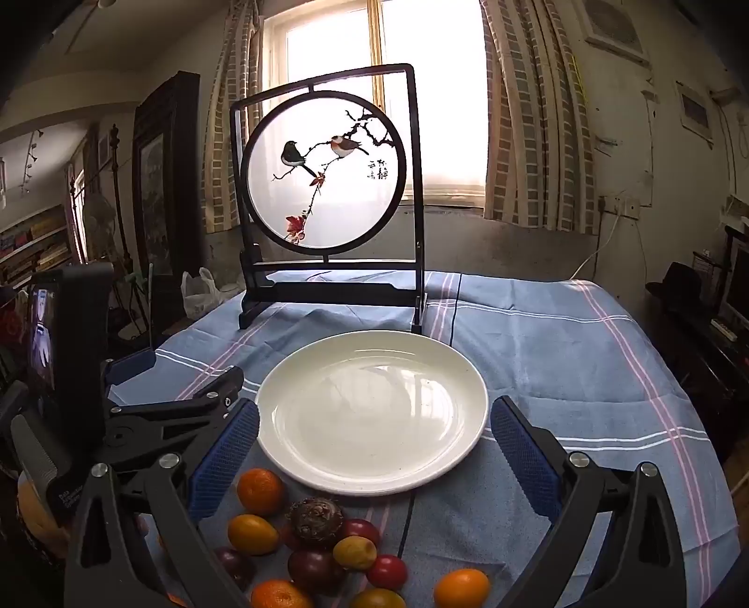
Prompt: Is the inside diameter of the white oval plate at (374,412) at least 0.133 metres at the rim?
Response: Yep

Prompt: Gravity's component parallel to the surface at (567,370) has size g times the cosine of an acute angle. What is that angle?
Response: Approximately 90 degrees

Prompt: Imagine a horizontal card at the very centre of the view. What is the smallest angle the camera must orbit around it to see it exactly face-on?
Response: Approximately 65 degrees

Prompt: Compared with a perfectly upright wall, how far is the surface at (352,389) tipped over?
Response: Approximately 89 degrees

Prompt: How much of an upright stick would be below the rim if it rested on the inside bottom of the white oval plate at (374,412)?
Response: Approximately 0.029 metres

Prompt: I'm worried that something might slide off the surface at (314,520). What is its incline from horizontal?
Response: Approximately 6 degrees

